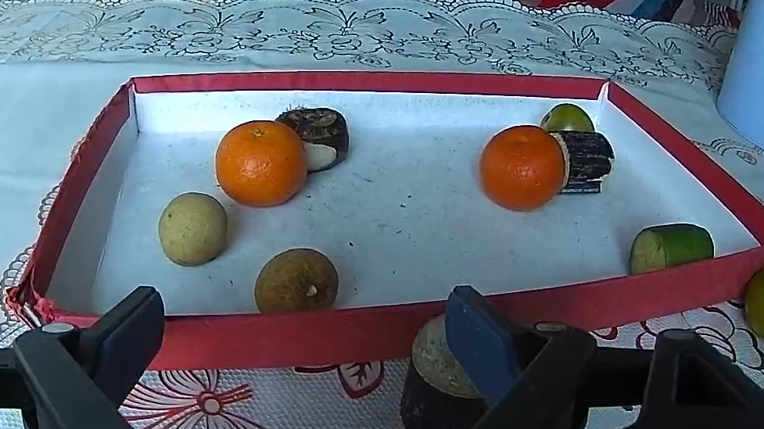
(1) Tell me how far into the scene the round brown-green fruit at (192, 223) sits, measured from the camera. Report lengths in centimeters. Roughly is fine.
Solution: 23 cm
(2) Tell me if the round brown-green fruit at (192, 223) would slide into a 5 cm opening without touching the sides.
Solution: Yes
